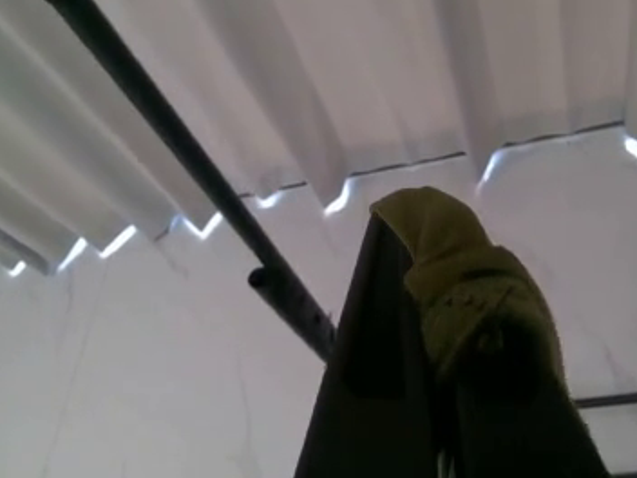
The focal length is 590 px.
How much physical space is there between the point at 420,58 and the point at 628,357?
2.482 ft

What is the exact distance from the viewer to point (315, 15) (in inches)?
46.80

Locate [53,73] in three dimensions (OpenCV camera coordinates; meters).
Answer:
(-0.567, -0.357, 1.298)

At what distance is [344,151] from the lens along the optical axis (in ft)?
5.051

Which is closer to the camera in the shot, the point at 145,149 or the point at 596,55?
the point at 596,55

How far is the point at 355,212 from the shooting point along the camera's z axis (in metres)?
1.541

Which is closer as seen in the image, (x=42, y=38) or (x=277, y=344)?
(x=42, y=38)

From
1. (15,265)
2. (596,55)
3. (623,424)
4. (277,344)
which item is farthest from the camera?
(15,265)

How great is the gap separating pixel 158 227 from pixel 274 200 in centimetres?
34.9

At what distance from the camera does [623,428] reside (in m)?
1.046

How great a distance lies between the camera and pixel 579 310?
1.196m

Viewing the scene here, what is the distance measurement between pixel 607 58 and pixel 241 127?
86.1 cm

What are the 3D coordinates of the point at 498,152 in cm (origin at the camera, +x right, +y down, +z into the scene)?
(46.4, -22.0, 146.6)

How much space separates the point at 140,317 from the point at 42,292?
0.381m

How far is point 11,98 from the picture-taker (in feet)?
4.390

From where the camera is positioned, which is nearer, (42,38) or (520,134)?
(42,38)

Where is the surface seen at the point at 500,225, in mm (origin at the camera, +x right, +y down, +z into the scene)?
(436, -32, 1366)

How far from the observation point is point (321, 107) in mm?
1412

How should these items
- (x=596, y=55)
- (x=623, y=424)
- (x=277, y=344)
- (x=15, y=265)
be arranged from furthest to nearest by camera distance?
(x=15, y=265) > (x=277, y=344) > (x=596, y=55) > (x=623, y=424)

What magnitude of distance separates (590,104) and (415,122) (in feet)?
1.380

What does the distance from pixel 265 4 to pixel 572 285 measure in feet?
2.856

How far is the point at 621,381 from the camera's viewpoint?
1092mm

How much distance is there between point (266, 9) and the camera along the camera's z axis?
1181 mm
